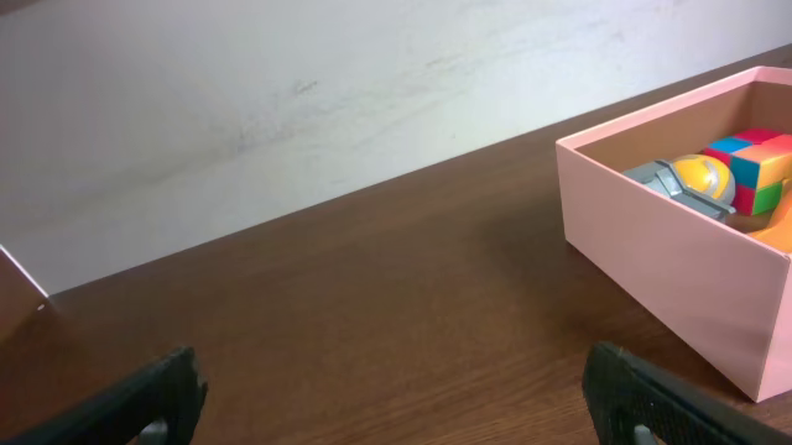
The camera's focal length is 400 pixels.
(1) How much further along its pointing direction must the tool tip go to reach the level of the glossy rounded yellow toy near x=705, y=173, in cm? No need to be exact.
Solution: 23
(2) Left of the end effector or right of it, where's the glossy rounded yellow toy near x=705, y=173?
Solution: right
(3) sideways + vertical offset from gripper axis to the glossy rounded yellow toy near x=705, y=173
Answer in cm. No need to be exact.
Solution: right 24; down 3
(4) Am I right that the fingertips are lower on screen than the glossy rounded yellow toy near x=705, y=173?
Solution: yes
